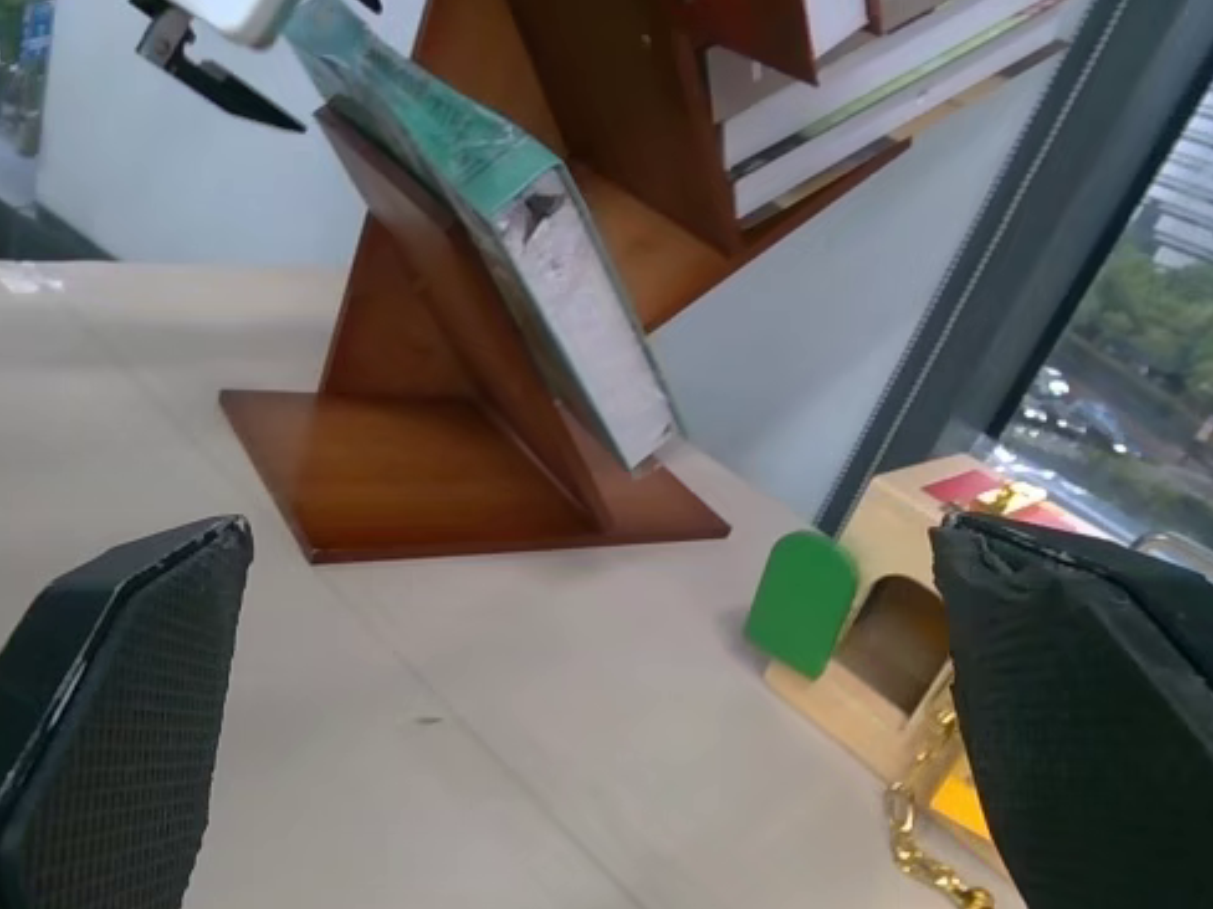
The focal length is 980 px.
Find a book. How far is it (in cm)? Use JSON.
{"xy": [503, 185], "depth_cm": 32.5}
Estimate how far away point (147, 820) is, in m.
0.075
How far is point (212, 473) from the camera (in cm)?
48.1
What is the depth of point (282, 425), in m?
0.524
